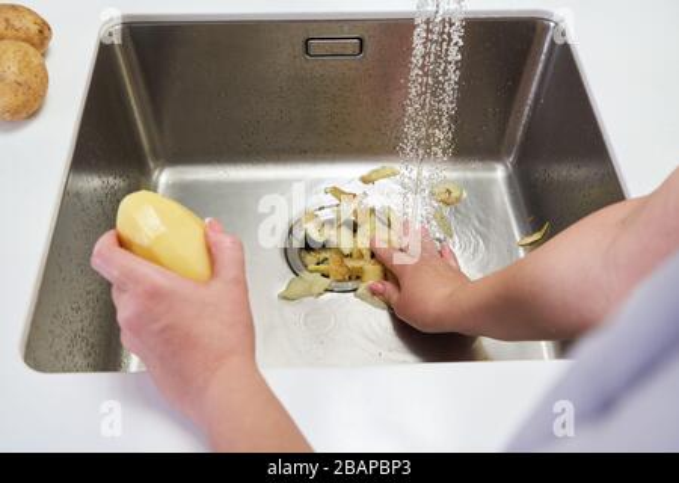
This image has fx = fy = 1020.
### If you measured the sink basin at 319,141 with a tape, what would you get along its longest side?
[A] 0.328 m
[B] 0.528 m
B

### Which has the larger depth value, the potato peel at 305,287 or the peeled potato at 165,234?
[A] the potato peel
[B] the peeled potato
A

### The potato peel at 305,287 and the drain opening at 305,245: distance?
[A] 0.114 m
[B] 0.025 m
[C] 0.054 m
C

